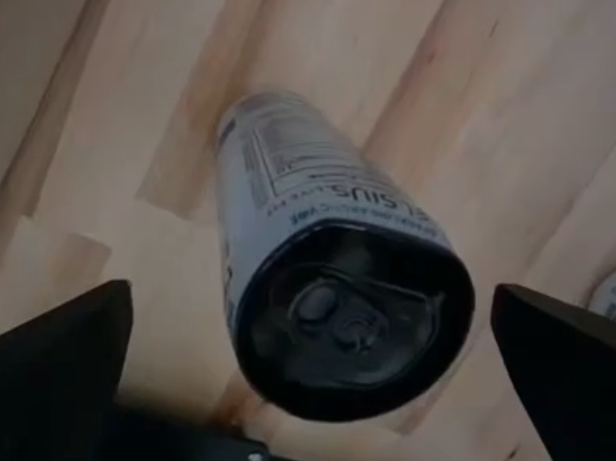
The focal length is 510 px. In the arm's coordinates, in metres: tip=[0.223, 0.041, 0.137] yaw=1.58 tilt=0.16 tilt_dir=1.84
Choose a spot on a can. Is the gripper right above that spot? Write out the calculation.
Can: at (350, 287)
Where the gripper would land: (323, 304)
Error right in the image ≈ 0.006 m
Error up in the image ≈ 0.004 m
Image right, in the arm's axes = (cos(yaw), sin(yaw)) = (cos(1.58), sin(1.58)) = (-0.009, 1.000)
Image up, in the arm's axes = (-sin(yaw), cos(yaw)) = (-1.000, -0.009)
Move = error right × image right + error up × image up = 0.006 × (-0.009, 1.000) + 0.004 × (-1.000, -0.009) = (-0.004, 0.006) m
Target = tip + move = (0.223, 0.041) + (-0.004, 0.006) = (0.219, 0.047) m
Distance to move = √((-0.004)² + 0.006²) = 0.007 m
Lined up (within 0.02 m)? 0.007 < 0.02, so yes
